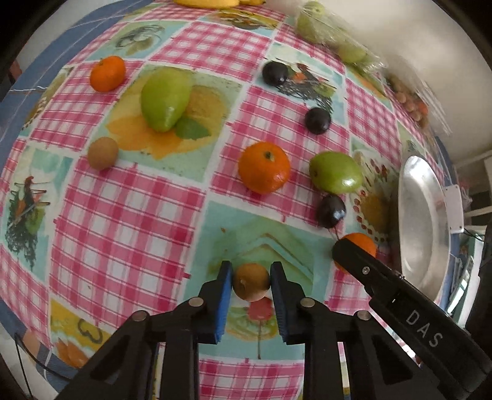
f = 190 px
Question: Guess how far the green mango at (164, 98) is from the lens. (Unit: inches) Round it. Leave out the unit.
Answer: 4

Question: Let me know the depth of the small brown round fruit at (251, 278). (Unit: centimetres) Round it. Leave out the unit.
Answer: 11

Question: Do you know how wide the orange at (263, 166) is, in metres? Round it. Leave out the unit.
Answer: 0.03

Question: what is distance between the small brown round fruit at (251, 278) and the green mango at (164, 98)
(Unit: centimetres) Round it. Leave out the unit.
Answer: 14

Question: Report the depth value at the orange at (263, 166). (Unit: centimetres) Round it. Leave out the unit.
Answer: 12

